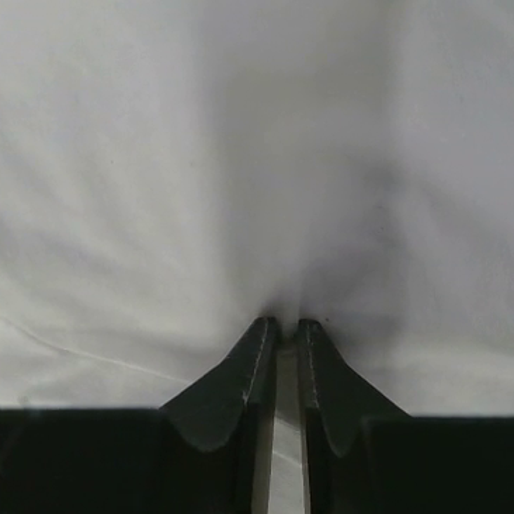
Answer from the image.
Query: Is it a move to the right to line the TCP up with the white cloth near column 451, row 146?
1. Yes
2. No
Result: 1
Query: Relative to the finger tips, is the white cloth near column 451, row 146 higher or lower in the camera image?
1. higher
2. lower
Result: 1
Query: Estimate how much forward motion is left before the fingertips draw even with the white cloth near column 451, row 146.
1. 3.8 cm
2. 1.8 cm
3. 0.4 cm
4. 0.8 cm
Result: 2
